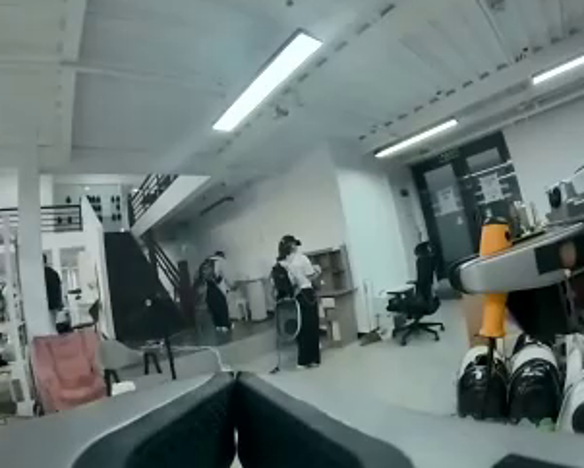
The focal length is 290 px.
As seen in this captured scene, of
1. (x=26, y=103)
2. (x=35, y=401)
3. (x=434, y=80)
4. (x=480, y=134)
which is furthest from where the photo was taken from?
(x=480, y=134)

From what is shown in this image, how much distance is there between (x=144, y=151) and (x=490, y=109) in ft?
16.755

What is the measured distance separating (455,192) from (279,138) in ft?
11.857

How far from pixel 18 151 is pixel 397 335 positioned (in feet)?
17.180

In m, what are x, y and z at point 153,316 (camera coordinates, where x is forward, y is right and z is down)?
(2.833, -1.452, 0.901)

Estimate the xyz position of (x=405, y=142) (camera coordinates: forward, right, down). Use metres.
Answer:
(3.902, 1.572, -1.238)

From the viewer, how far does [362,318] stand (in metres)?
4.221

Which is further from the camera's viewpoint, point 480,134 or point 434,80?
point 480,134

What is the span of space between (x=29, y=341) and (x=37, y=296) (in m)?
0.470

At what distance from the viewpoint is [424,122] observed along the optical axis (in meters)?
4.009

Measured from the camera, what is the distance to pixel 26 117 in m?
1.914

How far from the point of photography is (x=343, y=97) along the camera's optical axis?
3257 millimetres

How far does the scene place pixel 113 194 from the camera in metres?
7.686

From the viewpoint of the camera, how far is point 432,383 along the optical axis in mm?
2390

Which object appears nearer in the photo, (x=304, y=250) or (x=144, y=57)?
(x=144, y=57)

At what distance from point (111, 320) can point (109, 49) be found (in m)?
4.286

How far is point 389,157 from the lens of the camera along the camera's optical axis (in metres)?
5.349

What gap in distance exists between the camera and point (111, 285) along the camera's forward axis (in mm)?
4666

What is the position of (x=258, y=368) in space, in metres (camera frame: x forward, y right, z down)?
(3.475, -0.382, 1.689)

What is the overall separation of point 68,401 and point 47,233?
754.4 cm

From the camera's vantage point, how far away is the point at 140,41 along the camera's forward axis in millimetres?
1671

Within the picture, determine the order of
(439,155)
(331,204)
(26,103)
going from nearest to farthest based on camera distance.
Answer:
(26,103) → (331,204) → (439,155)
